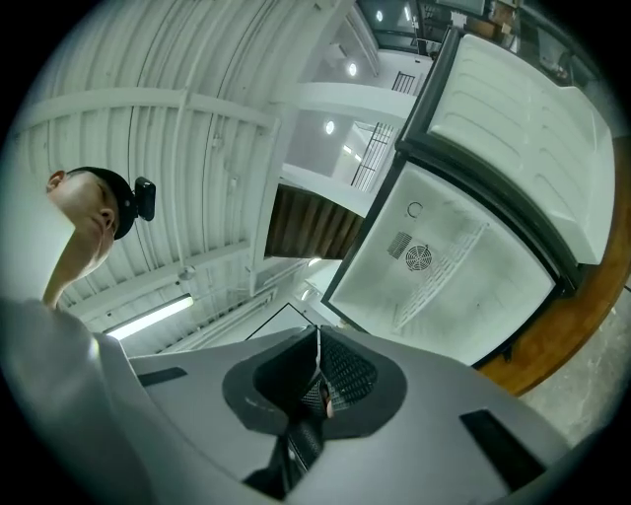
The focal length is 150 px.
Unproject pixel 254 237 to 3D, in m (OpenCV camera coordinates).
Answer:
(-0.909, -0.235, 2.058)

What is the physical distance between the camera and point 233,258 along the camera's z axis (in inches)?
79.93

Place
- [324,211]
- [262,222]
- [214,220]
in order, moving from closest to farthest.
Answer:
[214,220] < [262,222] < [324,211]

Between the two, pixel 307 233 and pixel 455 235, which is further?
pixel 307 233

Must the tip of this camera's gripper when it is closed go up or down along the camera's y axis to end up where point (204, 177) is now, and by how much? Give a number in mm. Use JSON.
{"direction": "up", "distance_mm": 853}

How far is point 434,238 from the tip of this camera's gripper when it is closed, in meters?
0.46

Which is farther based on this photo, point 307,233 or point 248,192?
point 307,233

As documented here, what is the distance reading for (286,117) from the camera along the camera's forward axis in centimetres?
129.6

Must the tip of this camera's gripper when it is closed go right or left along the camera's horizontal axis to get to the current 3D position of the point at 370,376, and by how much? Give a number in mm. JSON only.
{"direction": "right", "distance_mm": 32}

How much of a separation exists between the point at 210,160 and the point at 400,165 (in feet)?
5.79

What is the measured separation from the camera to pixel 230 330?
2649mm

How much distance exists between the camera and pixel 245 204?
188.7cm

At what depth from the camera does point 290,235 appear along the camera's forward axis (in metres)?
2.67

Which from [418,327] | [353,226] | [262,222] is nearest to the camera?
[418,327]

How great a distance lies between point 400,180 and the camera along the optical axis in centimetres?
23.4

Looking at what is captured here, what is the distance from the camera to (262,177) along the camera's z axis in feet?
5.31

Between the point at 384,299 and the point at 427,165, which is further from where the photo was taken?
the point at 384,299

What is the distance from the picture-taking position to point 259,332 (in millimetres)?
1502

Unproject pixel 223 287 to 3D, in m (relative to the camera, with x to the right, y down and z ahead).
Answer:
(-1.649, 0.598, 2.321)

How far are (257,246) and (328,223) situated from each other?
55.57 inches

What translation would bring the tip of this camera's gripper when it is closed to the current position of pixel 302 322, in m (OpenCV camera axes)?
(-0.183, 0.801, 1.642)

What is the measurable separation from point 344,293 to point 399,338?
207 mm

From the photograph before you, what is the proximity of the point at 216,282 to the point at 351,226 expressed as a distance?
9.012 feet

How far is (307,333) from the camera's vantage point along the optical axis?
9.0cm

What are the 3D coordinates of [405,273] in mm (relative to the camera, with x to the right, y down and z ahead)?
(294, 68, 452)

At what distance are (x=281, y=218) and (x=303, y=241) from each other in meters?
0.70

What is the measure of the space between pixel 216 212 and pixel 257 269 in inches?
49.05
